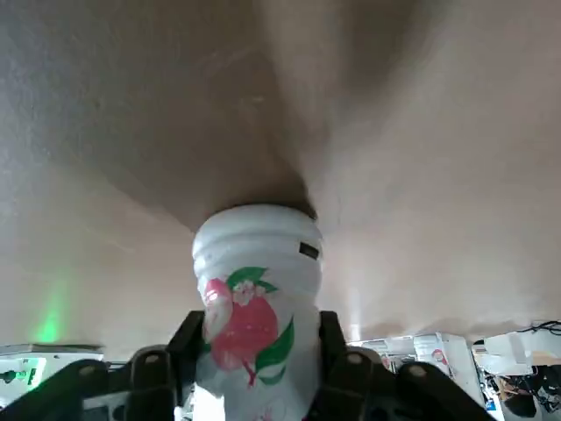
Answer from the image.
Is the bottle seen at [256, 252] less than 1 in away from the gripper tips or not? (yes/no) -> no
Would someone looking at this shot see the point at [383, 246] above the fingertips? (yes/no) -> yes
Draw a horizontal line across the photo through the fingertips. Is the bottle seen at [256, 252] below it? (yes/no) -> no
